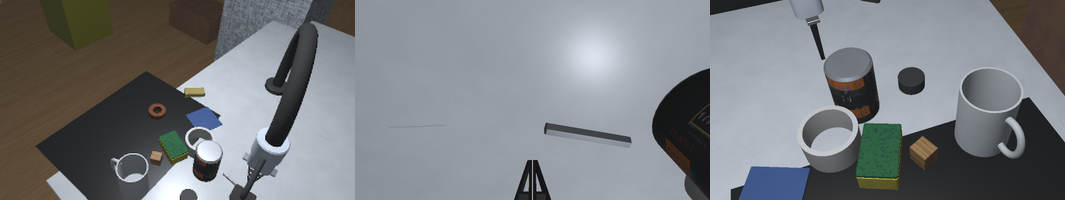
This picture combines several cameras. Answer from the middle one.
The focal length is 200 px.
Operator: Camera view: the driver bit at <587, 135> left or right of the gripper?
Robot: right
